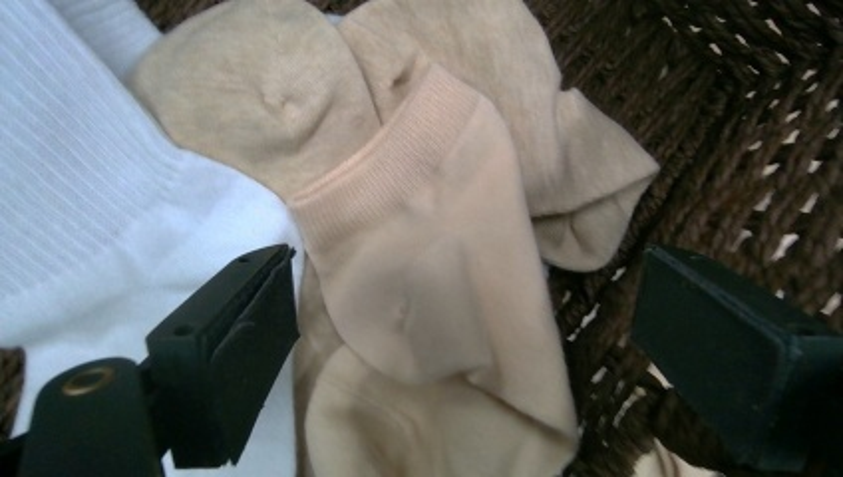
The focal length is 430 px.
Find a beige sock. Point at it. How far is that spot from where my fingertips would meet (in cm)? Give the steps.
Where the fingertips would meet: at (458, 267), depth: about 11.4 cm
Beige sock: at (247, 84), depth: about 12.1 cm
Ahead = object depth - fingertip depth = 12.1 - 11.4 = 0.7 cm
Right of the fingertips: about -5.9 cm
Down from the fingertips: about -5.1 cm
Distance = sqrt(ahead^2 + right^2 + down^2) = sqrt(0.7^2 + (-5.9)^2 + (-5.1)^2) = 7.8 cm
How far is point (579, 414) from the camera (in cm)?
12.5
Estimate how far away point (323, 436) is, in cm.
13.4
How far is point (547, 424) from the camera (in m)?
0.114
